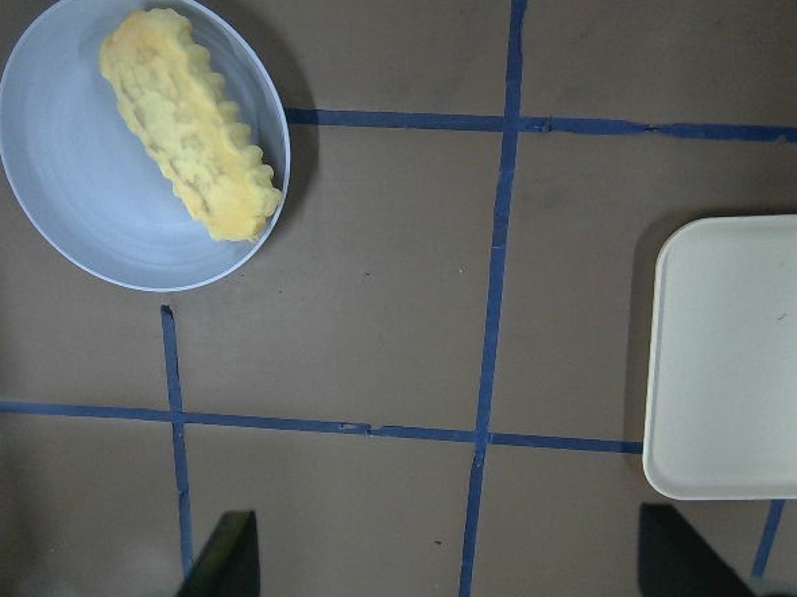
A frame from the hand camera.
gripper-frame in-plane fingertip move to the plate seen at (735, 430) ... Right 0.242 meters, down 0.078 meters.
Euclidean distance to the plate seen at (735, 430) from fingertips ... 0.397 meters.
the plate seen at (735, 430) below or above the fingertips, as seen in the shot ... Above.
